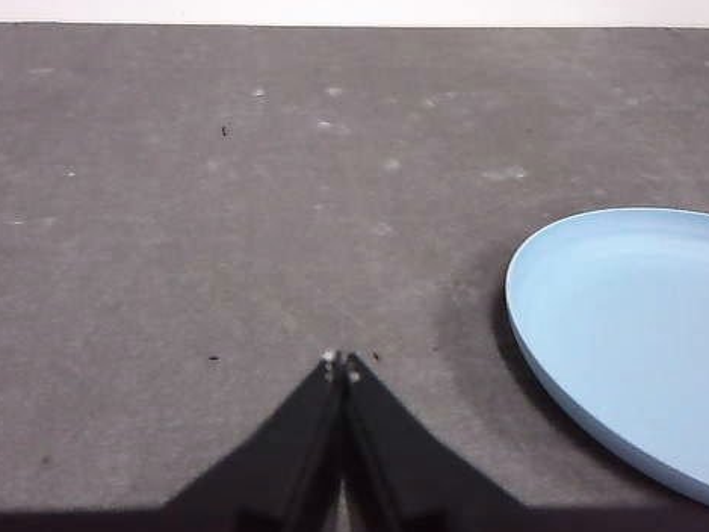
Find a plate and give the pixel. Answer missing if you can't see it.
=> (678,345)
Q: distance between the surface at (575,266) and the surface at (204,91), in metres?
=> Approx. 0.355 m
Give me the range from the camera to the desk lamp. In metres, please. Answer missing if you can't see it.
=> missing
